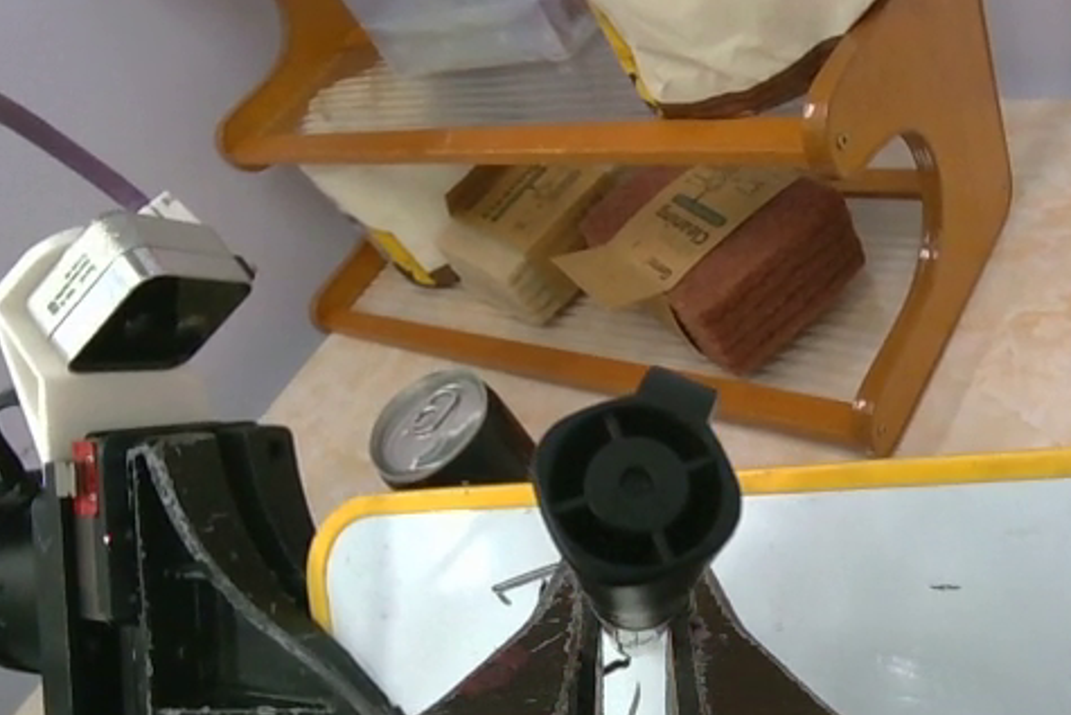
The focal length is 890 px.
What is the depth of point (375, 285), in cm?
71.7
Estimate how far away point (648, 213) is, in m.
0.51
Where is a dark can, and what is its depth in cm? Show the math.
Pixel: (445, 431)
Endpoints: (374, 433), (520, 424)
Apparent size = √((520 − 374)² + (433 − 424)²) = 146 px
Physical size ≈ 6.0 cm
Depth = focal length × physical size / apparent size = 890 × 6.0 / 146 = 36.6 cm
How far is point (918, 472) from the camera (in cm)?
18.8
